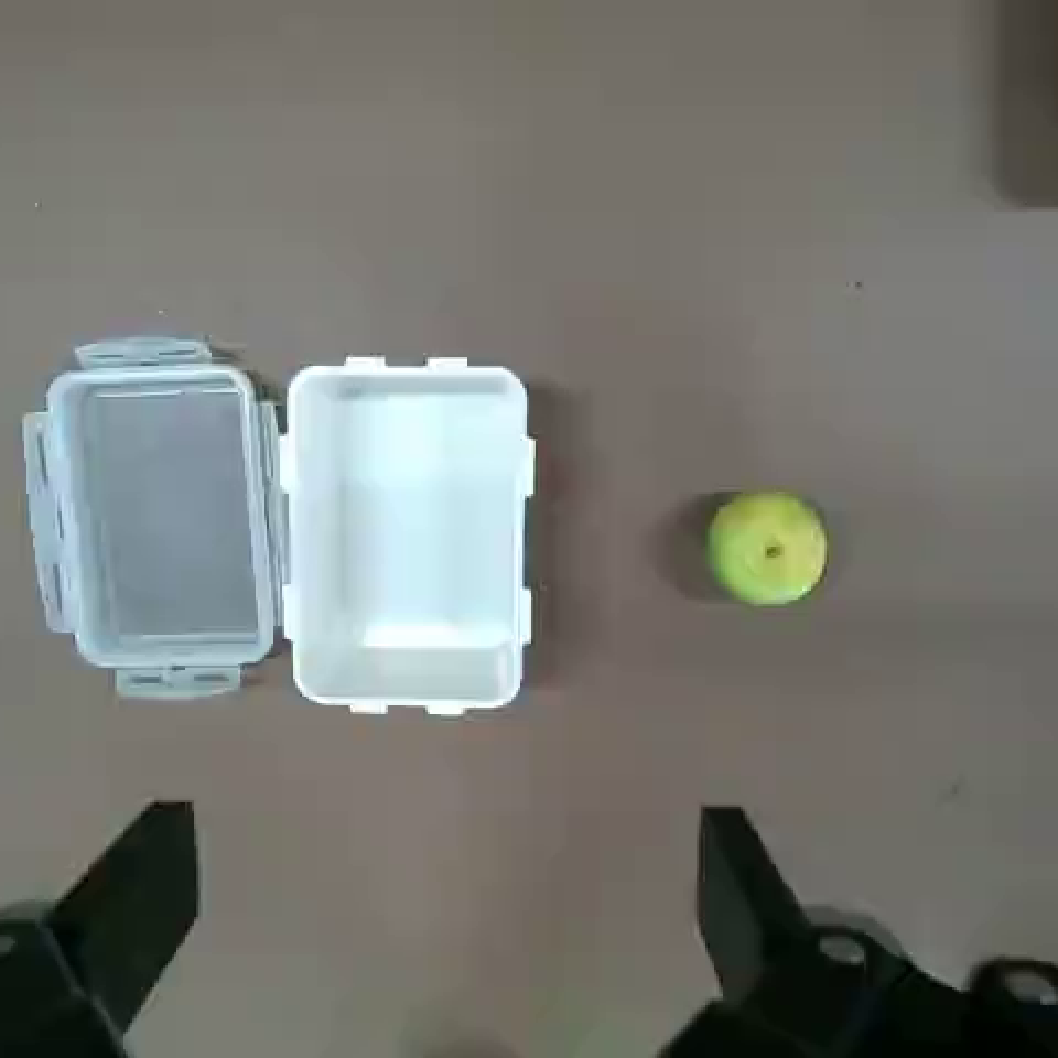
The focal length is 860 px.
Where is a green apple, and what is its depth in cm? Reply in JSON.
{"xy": [765, 534], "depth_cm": 57.6}
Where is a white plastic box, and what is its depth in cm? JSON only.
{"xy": [197, 530], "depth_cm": 65.1}
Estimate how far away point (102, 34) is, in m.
0.604
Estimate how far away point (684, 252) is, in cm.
61.4
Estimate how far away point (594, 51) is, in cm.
59.6
